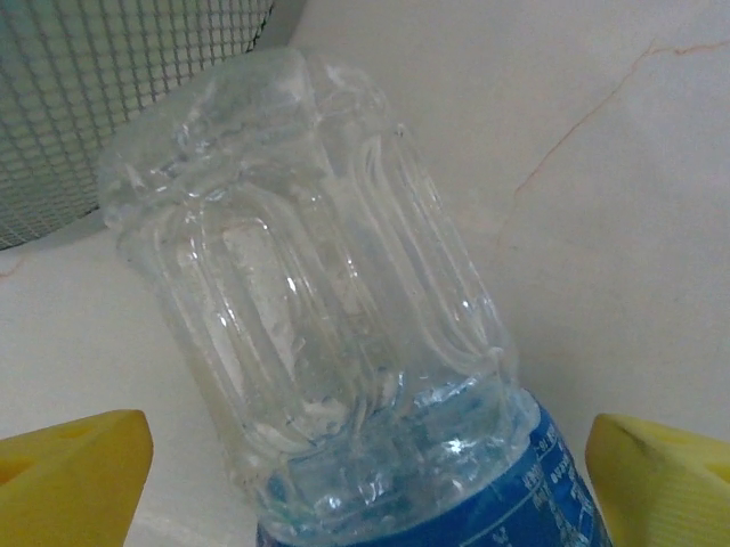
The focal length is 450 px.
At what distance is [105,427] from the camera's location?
0.265 ft

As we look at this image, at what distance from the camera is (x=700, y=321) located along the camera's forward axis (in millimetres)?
116

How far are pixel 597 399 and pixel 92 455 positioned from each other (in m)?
0.117

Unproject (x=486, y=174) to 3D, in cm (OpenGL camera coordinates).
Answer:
(3.3, 2.6, -11.9)

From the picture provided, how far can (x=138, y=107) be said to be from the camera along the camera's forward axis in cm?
9.0

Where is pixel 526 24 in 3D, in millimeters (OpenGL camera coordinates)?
(43, 65, -116)

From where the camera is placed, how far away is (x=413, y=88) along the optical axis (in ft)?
0.392

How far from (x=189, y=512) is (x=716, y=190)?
0.170 metres

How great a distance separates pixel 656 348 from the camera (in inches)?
4.61

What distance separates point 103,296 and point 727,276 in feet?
0.559

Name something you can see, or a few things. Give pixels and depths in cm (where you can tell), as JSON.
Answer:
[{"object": "clear blue-labelled bottle", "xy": [309, 331]}, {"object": "bin wall", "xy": [115, 91], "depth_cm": 8.1}]

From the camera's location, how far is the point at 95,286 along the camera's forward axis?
0.425ft

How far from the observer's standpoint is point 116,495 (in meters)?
0.083

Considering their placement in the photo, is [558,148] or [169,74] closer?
[169,74]

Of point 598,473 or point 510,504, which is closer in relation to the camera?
point 510,504

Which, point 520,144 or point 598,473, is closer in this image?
point 598,473

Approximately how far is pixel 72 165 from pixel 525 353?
0.115 m

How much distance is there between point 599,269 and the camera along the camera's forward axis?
0.385 feet
